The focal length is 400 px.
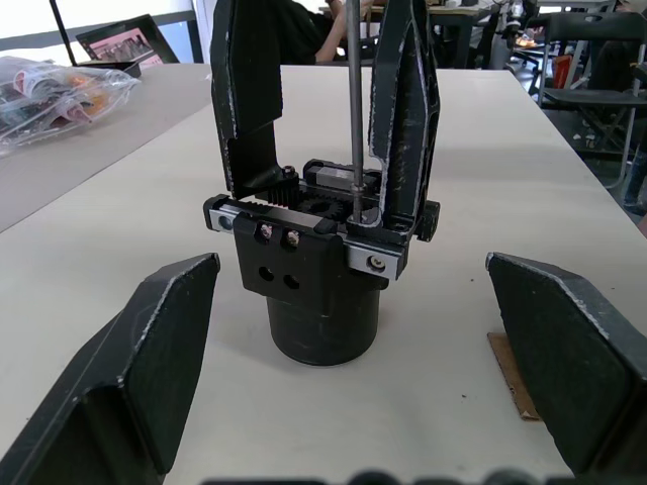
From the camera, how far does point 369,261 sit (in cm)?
12.2

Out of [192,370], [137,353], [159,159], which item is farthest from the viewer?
[159,159]

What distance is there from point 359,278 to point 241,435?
68 mm

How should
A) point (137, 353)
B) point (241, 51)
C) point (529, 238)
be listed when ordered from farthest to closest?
point (529, 238) → point (241, 51) → point (137, 353)

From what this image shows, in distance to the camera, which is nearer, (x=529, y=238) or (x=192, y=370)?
(x=192, y=370)

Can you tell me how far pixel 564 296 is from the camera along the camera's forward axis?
7.2 centimetres

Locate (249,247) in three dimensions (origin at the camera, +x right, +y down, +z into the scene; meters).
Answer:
(-0.025, 0.003, 0.127)

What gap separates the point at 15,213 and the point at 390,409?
0.914 feet

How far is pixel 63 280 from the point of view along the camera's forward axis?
0.682 ft

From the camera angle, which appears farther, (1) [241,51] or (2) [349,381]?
(2) [349,381]

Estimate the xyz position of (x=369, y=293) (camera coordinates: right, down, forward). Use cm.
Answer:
(1.6, 2.0, 14.5)

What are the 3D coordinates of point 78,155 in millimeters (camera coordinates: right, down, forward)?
(-227, -75, 361)

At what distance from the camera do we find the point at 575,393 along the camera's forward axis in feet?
0.22

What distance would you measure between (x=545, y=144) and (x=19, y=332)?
1.315ft

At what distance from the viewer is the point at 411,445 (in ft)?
0.43

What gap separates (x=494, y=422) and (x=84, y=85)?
19.00 inches

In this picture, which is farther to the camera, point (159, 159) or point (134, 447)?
point (159, 159)

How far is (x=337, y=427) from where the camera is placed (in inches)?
5.42

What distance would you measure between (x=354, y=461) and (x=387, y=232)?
0.07 m

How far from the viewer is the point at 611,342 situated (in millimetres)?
61

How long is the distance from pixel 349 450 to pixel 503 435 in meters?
0.05

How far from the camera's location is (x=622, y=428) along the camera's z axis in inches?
2.33

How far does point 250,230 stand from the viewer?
0.12 metres
